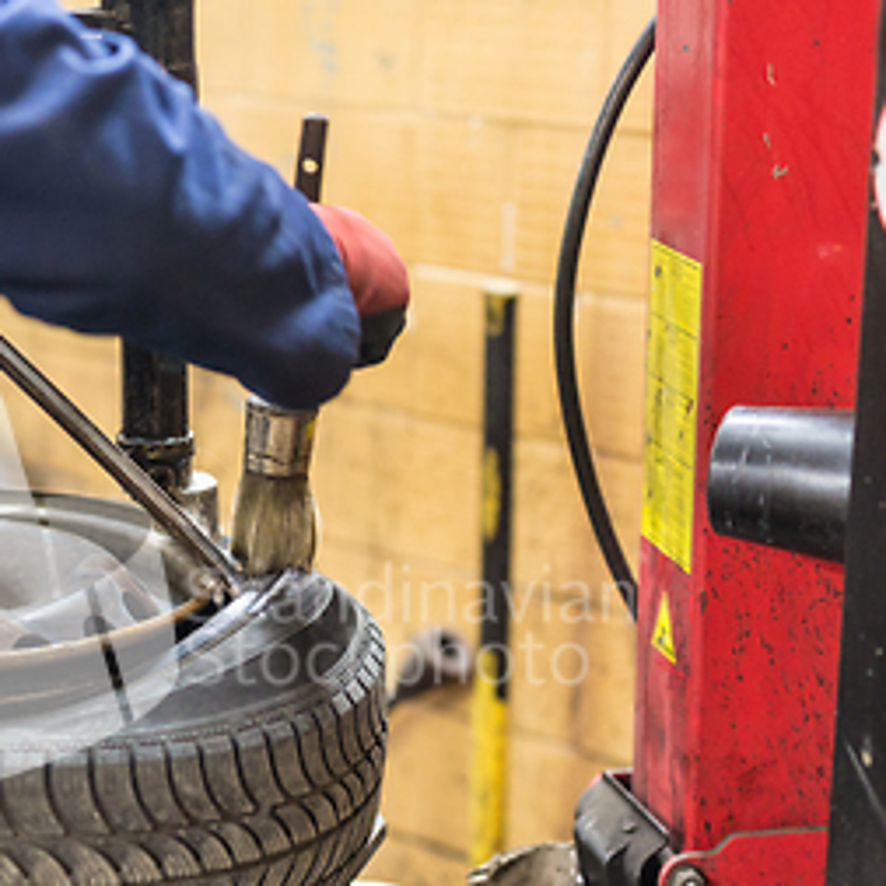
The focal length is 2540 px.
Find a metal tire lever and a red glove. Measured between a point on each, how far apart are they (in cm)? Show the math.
Metal tire lever: at (71, 421), depth ≈ 205.9 cm
Red glove: at (369, 278), depth ≈ 196.0 cm
Offset in the image plane ≈ 25.6 cm
Depth offset = 205.9 - 196.0 = 9.9 cm
Distance = √(offset in the image plane² + depth offset²) = √(25.6² + 9.9²) = 27.4 cm
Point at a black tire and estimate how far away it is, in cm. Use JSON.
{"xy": [29, 842], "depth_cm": 182.0}
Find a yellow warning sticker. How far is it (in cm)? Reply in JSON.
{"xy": [674, 404], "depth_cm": 212.6}
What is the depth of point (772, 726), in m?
2.124
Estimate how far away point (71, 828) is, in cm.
182.5
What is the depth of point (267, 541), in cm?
211.3
